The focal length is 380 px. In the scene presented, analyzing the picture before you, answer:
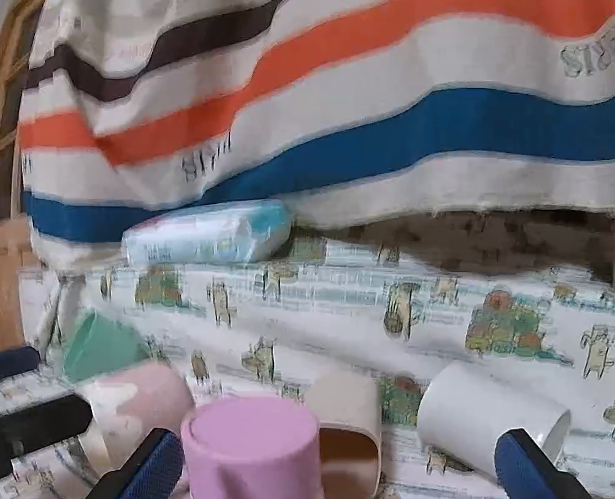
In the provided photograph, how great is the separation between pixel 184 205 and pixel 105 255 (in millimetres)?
144

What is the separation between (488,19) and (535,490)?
36.9 cm

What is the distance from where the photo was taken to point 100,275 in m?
0.488

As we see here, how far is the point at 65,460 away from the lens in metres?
0.248

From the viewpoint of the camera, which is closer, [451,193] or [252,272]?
[451,193]

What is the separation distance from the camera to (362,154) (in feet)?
1.295

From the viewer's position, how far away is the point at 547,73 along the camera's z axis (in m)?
0.288

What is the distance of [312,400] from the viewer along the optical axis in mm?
273

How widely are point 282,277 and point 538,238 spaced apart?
329 mm

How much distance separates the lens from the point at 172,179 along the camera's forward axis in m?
0.541

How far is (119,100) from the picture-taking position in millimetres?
513

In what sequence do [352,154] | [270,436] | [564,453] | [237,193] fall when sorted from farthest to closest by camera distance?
[237,193], [352,154], [564,453], [270,436]

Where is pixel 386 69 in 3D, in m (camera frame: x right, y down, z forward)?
(0.077, -0.192, 0.358)

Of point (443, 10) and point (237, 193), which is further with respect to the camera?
point (237, 193)

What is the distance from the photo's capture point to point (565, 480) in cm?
6.2

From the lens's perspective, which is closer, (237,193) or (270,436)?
(270,436)

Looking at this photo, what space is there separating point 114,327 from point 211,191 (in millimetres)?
232

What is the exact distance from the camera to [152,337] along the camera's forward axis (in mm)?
448

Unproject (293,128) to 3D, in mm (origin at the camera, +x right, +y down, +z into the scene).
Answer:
(-18, -146, 435)

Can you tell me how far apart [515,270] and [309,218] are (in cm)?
25.1

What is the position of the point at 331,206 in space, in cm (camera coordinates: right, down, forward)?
(2.7, -5.0, 43.8)

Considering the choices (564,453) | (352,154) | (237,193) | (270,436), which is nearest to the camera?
(270,436)

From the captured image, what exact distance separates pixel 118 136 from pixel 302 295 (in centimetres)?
37.6
